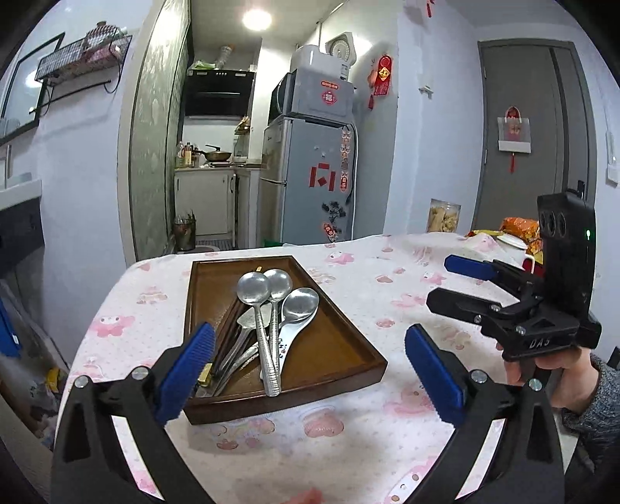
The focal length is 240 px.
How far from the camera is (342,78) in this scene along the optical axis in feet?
3.254

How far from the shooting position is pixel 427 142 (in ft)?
3.249

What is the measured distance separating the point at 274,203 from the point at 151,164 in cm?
81.9

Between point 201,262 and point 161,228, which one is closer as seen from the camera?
point 201,262

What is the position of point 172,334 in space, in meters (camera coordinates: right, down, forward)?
(-0.158, 0.091, 0.235)

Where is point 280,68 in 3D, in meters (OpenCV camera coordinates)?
(-0.282, -1.924, 1.862)

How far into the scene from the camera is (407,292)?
0.387m

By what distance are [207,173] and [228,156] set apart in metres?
0.414

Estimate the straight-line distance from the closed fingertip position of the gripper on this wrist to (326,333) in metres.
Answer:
0.141

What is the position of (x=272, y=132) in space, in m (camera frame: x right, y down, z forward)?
(-0.175, -0.622, 1.072)

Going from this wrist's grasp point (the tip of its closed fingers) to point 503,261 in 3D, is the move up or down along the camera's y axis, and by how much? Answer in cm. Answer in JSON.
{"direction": "up", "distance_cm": 2.5}

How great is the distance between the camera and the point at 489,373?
194 mm

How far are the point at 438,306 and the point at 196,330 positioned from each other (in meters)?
0.145

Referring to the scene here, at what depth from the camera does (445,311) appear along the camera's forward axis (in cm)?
13.5

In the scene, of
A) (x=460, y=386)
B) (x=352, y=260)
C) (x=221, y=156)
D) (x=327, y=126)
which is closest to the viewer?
(x=460, y=386)

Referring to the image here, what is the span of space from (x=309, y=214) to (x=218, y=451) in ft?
3.557

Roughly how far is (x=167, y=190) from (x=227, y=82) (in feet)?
4.417

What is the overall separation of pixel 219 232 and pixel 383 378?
2.312 metres

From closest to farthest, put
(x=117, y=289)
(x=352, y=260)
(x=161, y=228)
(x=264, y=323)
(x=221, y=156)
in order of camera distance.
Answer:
(x=264, y=323) < (x=117, y=289) < (x=352, y=260) < (x=161, y=228) < (x=221, y=156)

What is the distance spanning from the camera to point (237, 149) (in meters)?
2.427

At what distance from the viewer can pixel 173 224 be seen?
6.351 ft

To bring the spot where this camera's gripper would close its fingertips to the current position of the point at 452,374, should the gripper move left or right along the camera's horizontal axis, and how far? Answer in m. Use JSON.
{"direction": "right", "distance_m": 0.053}

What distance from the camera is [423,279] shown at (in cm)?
44.1

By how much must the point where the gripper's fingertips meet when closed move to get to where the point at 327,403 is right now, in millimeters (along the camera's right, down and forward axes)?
(17, 93, 49)

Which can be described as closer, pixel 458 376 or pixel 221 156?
pixel 458 376

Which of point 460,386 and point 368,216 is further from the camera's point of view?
point 368,216

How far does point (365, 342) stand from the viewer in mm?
223
